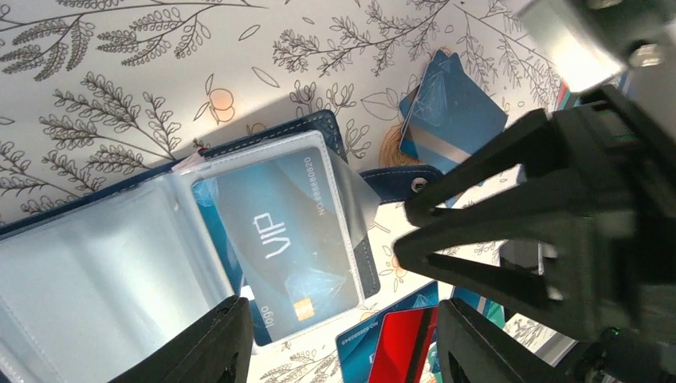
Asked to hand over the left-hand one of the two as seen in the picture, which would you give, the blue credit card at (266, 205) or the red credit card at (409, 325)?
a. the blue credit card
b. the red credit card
a. the blue credit card
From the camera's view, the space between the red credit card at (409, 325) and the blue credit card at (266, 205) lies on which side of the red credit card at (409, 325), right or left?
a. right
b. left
b. left
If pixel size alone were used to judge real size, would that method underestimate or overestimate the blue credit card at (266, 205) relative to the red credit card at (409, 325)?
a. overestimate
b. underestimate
a. overestimate
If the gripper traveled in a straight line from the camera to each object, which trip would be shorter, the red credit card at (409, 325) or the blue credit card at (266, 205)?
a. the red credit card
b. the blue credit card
b. the blue credit card
